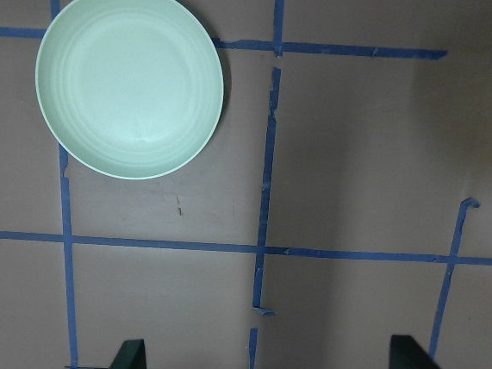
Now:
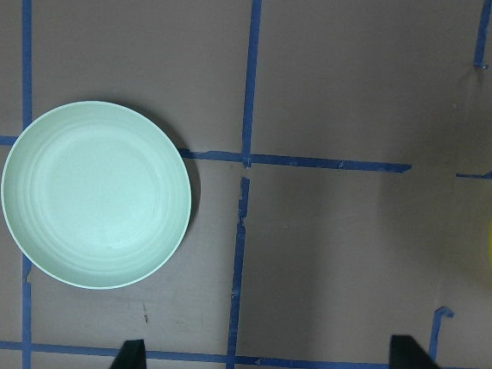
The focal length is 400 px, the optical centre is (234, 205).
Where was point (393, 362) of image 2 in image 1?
on the gripper
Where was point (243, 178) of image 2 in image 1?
[274, 68]
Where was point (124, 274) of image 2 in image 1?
[158, 166]
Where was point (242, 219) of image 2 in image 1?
[273, 111]
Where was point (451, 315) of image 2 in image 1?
[478, 205]
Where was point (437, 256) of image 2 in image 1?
[467, 147]
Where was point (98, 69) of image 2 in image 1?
out of view
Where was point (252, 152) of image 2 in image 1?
[283, 40]
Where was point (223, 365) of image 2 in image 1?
[253, 254]
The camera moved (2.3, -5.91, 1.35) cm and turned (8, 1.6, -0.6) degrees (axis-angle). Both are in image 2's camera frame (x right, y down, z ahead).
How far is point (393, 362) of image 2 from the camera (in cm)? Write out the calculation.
Same point in image 1: it moves with the camera, so can't triangulate
Estimated depth ~ 14.5 cm
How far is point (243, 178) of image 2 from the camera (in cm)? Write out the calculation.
Same point in image 1: (274, 68)
Lens distortion: small
Without the rotation = (274, 68) rotated by (-8, -1.6, 0.6) degrees = (263, 129)
Shift in y = 129 - 178 = -49 px
Pixels from centre = 129 - 205 = -76 px
Depth = (focal length * move down - pixels from centre * move ahead) / shift = (400 * (-5.91) - (-76) * 1.35) / (-49) = (-2364 - (-102.6)) / (-49) = -2261.4 / (-49) = 46.2 cm
